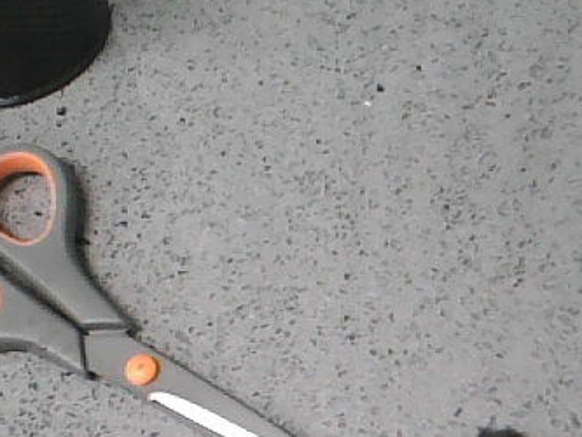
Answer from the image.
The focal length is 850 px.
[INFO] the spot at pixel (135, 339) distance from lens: 27.3 cm
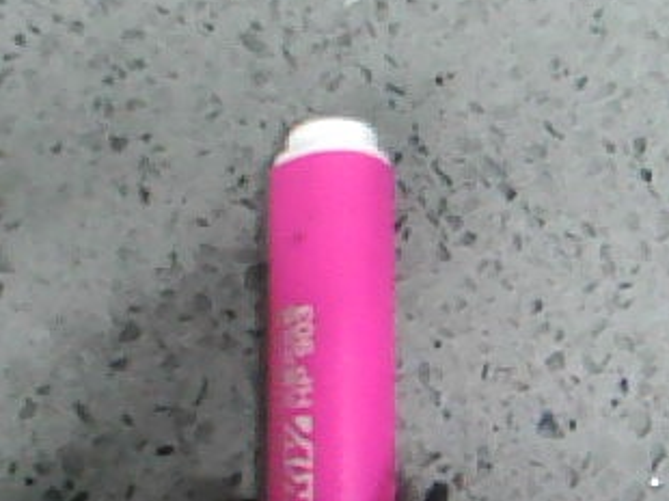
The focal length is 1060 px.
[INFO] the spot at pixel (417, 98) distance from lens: 14.2 cm
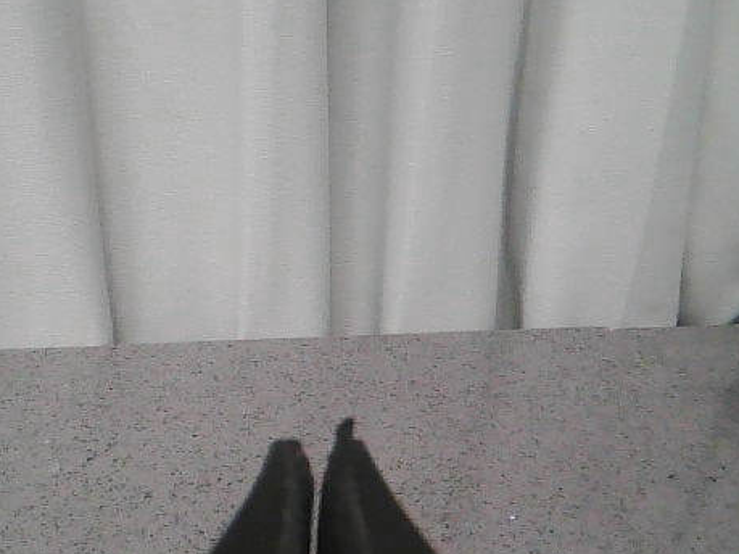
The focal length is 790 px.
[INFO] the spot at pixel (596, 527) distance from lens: 43.6 cm
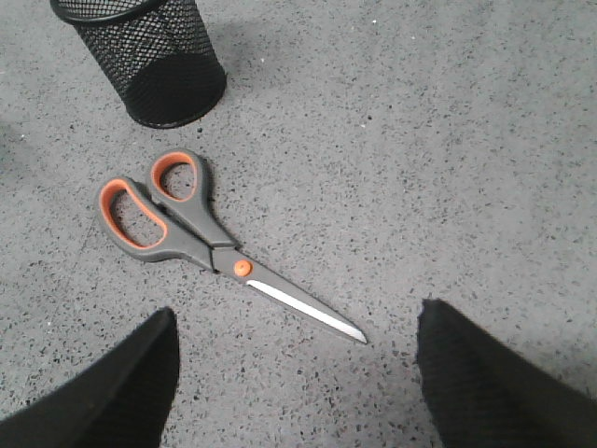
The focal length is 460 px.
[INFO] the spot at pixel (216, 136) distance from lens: 33.8 cm
